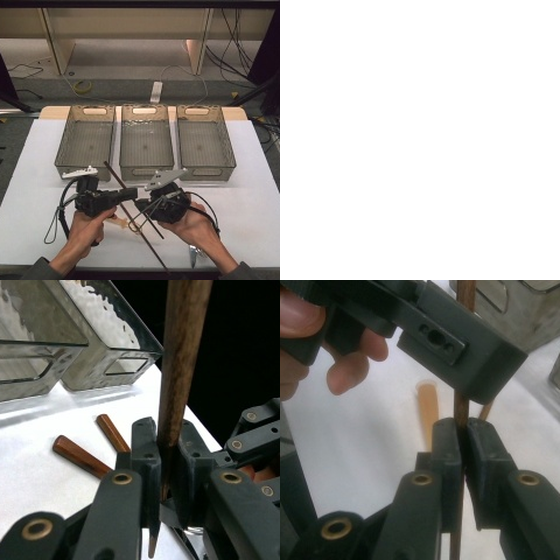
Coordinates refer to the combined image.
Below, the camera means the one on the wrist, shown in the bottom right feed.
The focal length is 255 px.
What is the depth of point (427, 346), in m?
0.088
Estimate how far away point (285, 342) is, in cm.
11.2
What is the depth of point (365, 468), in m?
0.223
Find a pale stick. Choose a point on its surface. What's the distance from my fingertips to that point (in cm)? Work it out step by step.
Where the fingertips would meet: pixel (458, 435), depth ~ 11.2 cm
Pale stick: pixel (427, 407), depth ~ 24.5 cm
Ahead = object depth - fingertip depth = 24.5 - 11.2 = 13.3 cm
Right of the fingertips ~ -1.9 cm
Down from the fingertips ~ -1.8 cm
Distance = sqrt(ahead**2 + right**2 + down**2) = sqrt(13.3**2 + (-1.9)**2 + (-1.8)**2) = 13.6 cm
